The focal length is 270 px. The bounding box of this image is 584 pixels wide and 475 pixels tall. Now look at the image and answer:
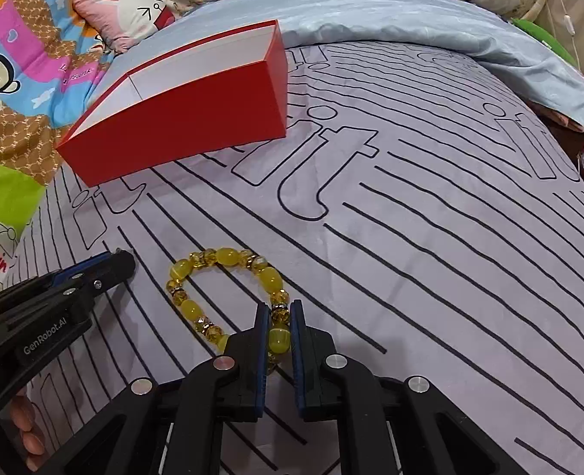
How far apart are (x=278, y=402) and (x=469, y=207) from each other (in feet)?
0.499

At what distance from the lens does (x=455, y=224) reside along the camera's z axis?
5.28 inches

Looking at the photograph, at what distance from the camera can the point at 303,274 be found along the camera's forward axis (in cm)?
13.8

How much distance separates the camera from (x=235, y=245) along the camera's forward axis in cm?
15.6

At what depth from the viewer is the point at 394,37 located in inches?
11.55

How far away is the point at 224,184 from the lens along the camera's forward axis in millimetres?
184

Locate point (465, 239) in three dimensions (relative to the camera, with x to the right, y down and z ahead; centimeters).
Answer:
(9.8, 0.0, 12.8)

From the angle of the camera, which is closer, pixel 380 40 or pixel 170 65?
pixel 170 65

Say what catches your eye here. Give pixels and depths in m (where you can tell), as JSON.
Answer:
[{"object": "box", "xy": [179, 116], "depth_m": 0.174}, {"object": "pink pillow", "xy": [128, 12]}, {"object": "yellow bead bracelet", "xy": [231, 292]}]

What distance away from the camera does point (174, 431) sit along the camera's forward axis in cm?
4.5

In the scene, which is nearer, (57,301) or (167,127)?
(57,301)

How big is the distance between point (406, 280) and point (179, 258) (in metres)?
0.133

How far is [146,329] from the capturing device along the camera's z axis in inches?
5.33

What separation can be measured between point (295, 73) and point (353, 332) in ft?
0.913

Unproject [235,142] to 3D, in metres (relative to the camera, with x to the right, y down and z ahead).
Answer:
(-0.045, -0.076, 0.202)

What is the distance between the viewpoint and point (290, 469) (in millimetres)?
85

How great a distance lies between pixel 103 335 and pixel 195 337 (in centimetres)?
7.5

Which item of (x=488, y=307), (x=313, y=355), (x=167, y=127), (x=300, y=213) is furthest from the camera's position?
(x=167, y=127)
